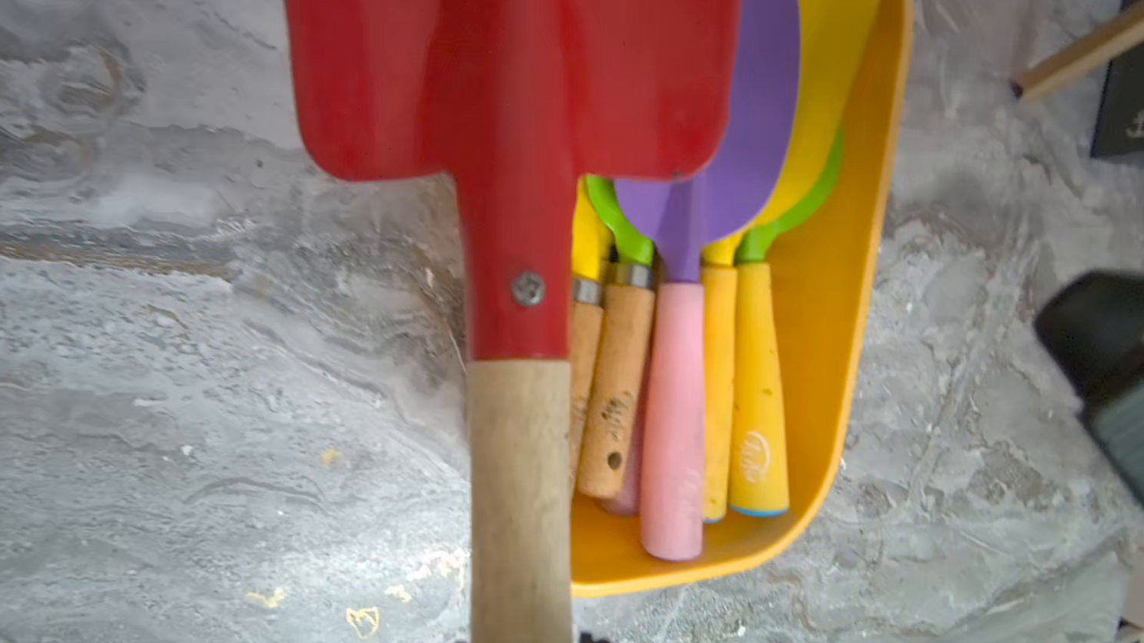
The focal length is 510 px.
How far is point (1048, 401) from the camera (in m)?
0.392
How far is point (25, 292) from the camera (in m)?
0.169
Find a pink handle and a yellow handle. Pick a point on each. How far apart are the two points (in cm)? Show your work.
Pink handle: pixel (674, 454), depth ≈ 20.0 cm
Yellow handle: pixel (760, 448), depth ≈ 21.9 cm
Gap across the image ≈ 4.3 cm
Depth gap = 21.9 − 20.0 = 1.9 cm
Total distance = √(gap across the image² + depth gap²) = √(4.3² + 1.9²) = 4.7 cm
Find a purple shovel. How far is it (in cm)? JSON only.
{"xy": [689, 212], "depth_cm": 18.9}
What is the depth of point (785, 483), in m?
0.222
